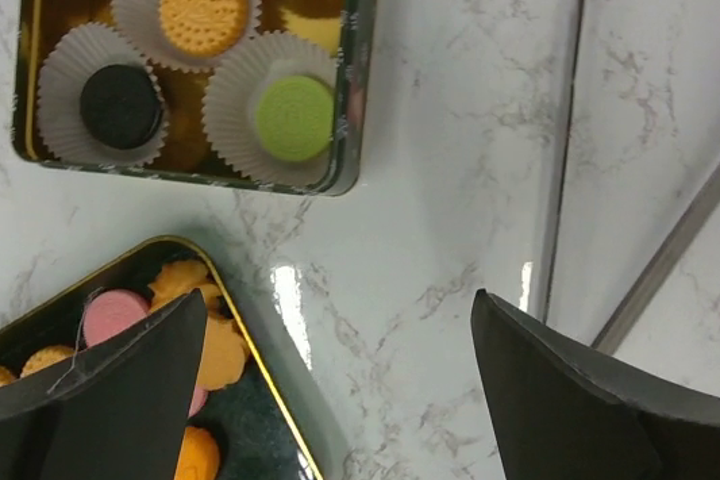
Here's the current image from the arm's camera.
(1) Suppose someone nudged the white paper cup seen at (92, 46) closer to the gripper. In the camera's view, would it shift right or left?
Solution: right
(2) Placing a thin print of this photo face up on a lightbox and looking down, which side would the black cookie seen at (119, 103) appear on: left or right?
Solution: left
